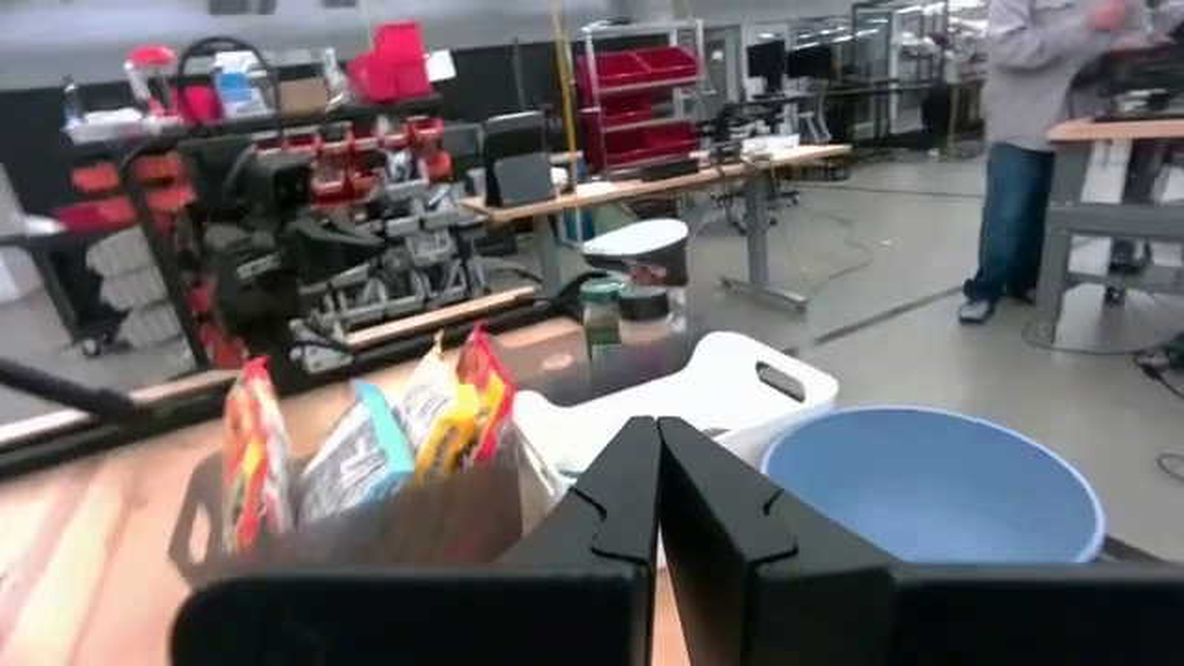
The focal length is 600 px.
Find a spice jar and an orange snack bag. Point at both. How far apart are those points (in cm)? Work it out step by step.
Spice jar: at (642, 302), depth: about 49.8 cm
Orange snack bag: at (256, 463), depth: about 32.8 cm
Difference across the image: about 24.7 cm
Depth difference = 49.8 - 32.8 = 17.0 cm
Straight-line distance = sqrt(difference across the image^2 + depth difference^2) = sqrt(24.7^2 + 17.0^2) = 30.0 cm
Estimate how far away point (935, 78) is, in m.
5.381
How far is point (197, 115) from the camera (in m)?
1.975
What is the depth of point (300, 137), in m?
2.082
